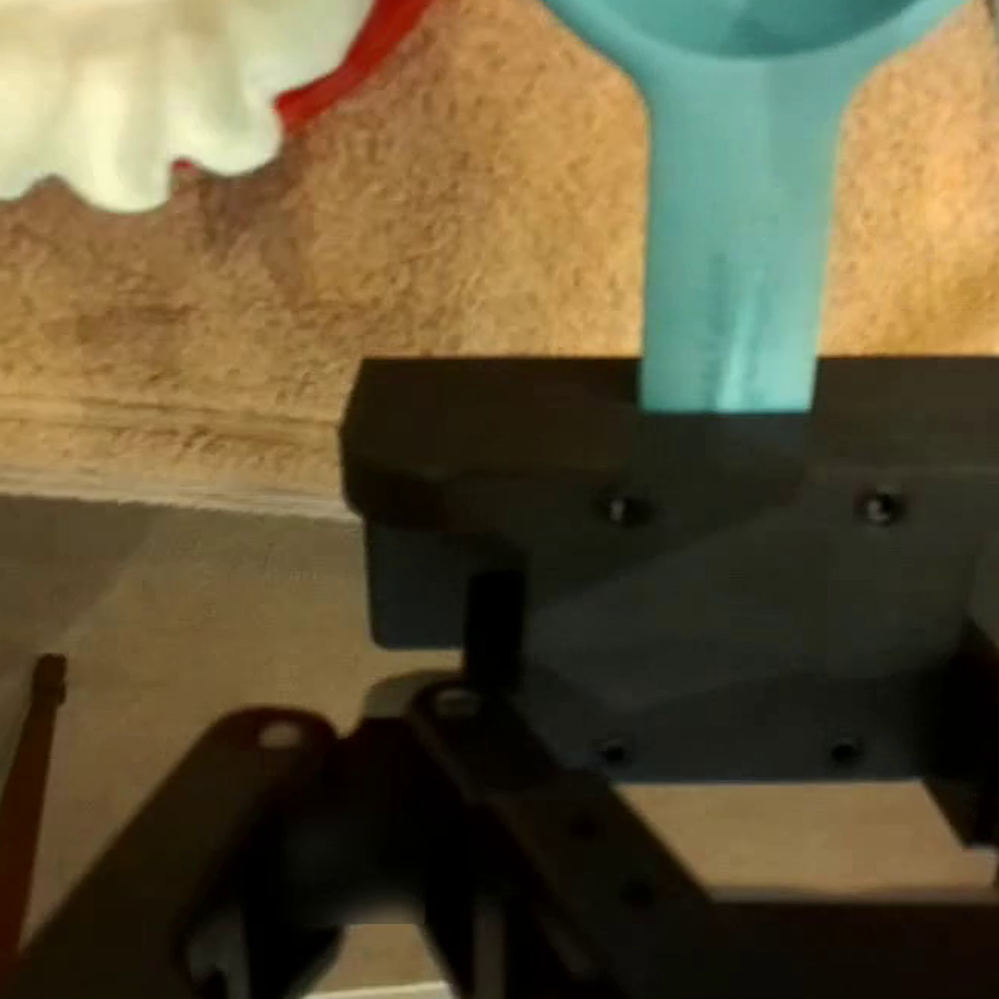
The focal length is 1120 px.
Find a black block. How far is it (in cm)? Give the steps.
Position in the image: (745, 557)
Edge pixels: (738, 415), (739, 782)
Size in the image = √((739 − 738)² + (782 − 415)²) = 367 px
Real size ≈ 4.7 cm
Depth = focal length × real size / size in the image = 1120 × 4.7 / 367 = 14.3 cm
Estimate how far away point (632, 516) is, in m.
0.131
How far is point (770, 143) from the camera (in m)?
0.129
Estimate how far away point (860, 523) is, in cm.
13.0
